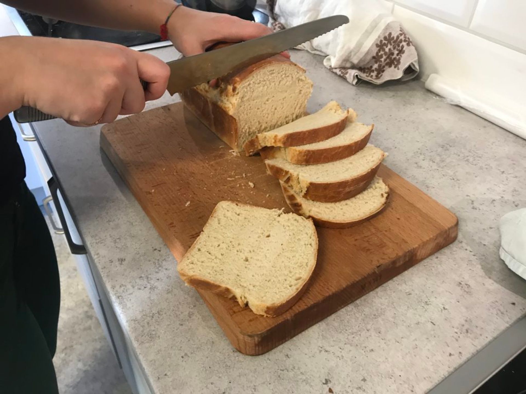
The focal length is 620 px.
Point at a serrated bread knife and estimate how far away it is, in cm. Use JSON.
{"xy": [224, 60], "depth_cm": 55.5}
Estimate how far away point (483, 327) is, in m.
0.447
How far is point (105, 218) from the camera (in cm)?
52.7
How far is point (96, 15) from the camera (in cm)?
59.0
